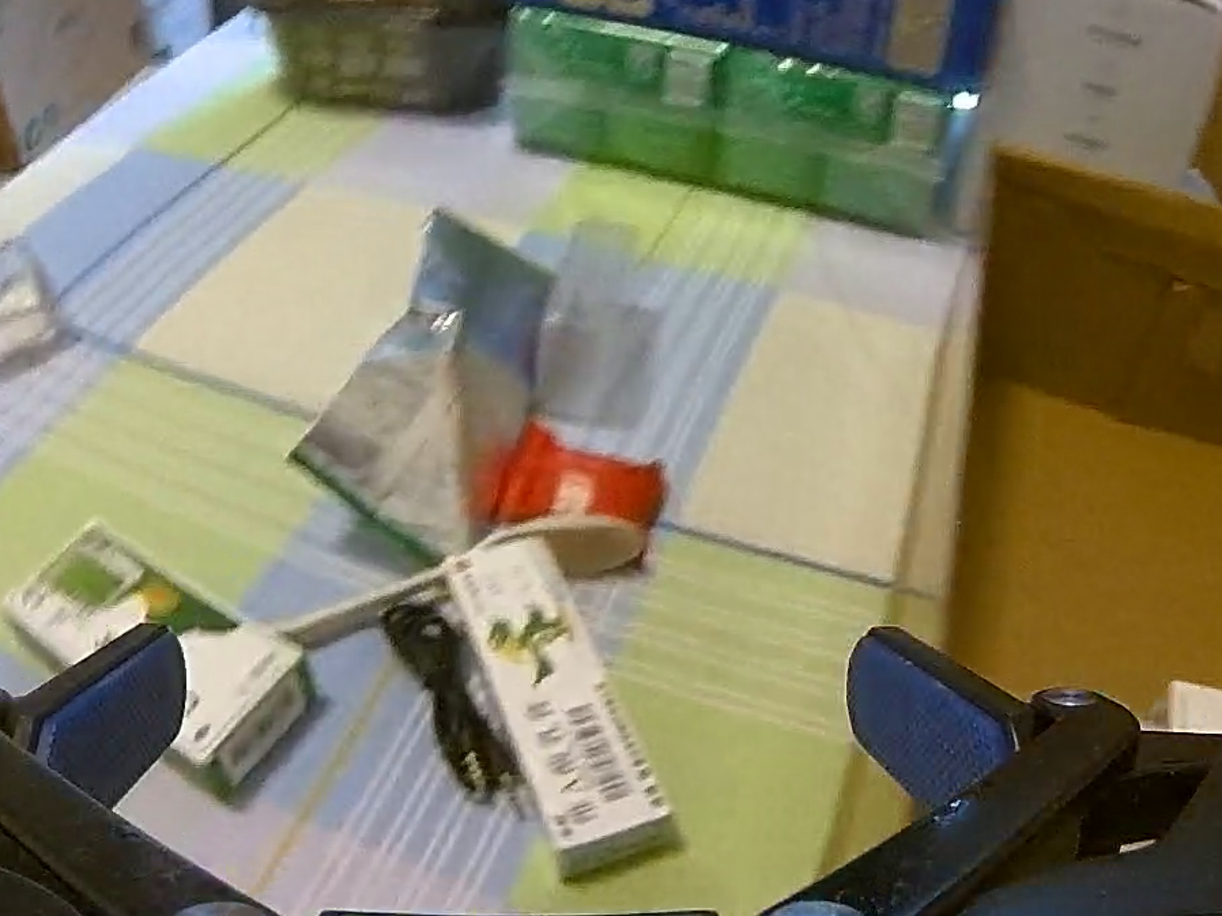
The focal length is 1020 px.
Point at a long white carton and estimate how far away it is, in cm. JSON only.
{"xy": [566, 713], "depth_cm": 31.8}
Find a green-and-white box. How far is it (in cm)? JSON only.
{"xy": [230, 688], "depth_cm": 31.7}
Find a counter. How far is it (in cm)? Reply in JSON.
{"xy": [193, 321], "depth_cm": 50.5}
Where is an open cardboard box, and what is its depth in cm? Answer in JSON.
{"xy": [1214, 496], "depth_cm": 39.9}
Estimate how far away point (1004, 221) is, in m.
0.40
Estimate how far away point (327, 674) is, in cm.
35.7
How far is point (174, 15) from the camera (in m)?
1.54
